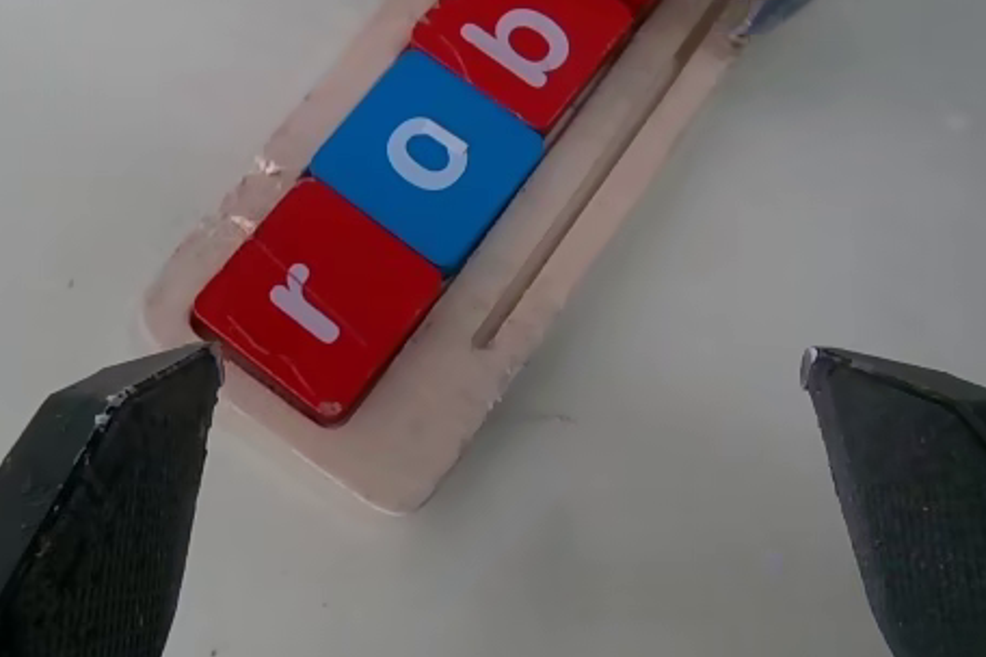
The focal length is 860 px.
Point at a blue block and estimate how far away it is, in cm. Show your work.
Location: (429, 154)
Edges: (359, 104), (501, 210)
Span in pixels = √((501 − 359)² + (210 − 104)²) = 177 px
Actual span ≈ 3.1 cm
Depth = focal length × actual span / span in pixels = 860 × 3.1 / 177 = 15.1 cm
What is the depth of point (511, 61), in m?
0.15
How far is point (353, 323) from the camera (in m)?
0.14
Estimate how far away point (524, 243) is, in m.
0.15
